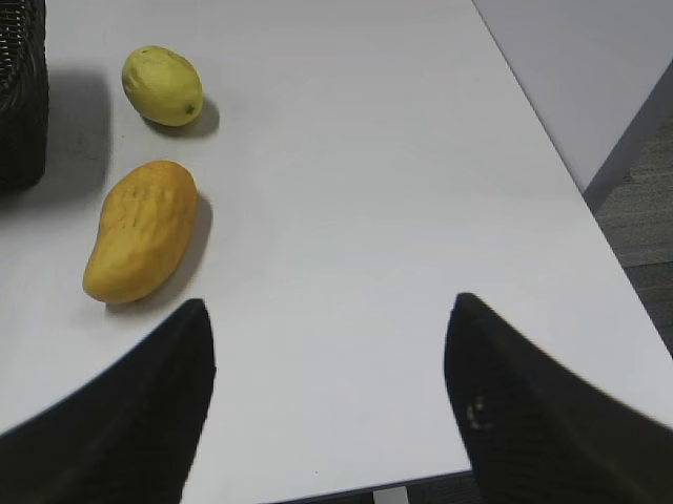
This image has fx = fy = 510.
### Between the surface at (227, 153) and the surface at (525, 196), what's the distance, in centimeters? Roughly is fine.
~25 centimeters.

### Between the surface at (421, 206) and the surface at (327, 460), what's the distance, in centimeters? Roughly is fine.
~20 centimeters.

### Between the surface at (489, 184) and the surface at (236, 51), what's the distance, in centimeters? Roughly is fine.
~28 centimeters.

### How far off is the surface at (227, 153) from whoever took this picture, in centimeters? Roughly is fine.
~43 centimeters.

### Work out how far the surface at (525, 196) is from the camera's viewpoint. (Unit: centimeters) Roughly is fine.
~41 centimeters.

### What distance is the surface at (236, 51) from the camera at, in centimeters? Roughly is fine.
~52 centimeters.

